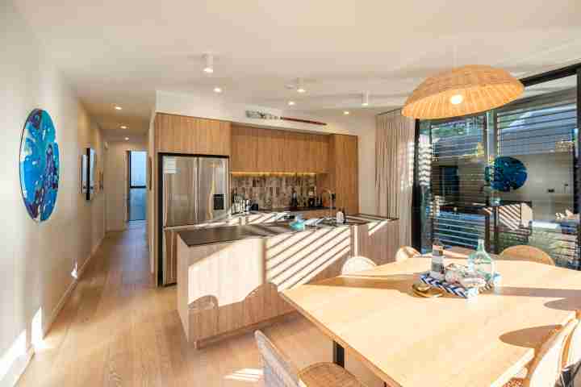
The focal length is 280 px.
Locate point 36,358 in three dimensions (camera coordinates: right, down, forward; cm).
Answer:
(-203, 132, 222)

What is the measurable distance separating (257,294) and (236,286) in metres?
0.23

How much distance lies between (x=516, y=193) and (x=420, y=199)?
4.59 feet

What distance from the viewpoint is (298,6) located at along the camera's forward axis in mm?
1969

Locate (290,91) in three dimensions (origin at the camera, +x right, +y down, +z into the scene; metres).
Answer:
(0.01, -1.42, 3.86)

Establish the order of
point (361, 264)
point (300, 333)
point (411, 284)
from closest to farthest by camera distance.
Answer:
1. point (411, 284)
2. point (361, 264)
3. point (300, 333)

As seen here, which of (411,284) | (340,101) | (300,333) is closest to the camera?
(411,284)

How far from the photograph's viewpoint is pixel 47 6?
196 centimetres

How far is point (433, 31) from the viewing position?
2.30 metres

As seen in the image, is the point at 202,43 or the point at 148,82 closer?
the point at 202,43

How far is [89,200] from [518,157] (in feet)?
21.7

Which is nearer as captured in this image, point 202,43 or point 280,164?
point 202,43

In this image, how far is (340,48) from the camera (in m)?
2.62

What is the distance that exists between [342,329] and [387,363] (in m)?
0.27

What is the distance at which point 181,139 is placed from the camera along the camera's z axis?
12.8 feet

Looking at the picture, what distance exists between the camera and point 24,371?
6.79 ft

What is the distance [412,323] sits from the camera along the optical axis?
4.30 ft

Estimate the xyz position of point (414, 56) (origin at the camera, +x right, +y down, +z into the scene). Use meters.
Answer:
(1.25, -1.38, 2.79)

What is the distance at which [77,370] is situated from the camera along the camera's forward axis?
6.81 ft

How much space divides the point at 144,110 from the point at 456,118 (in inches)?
196

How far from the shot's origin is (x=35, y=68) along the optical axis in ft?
7.82

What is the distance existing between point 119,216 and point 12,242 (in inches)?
276

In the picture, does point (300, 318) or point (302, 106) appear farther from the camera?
point (302, 106)
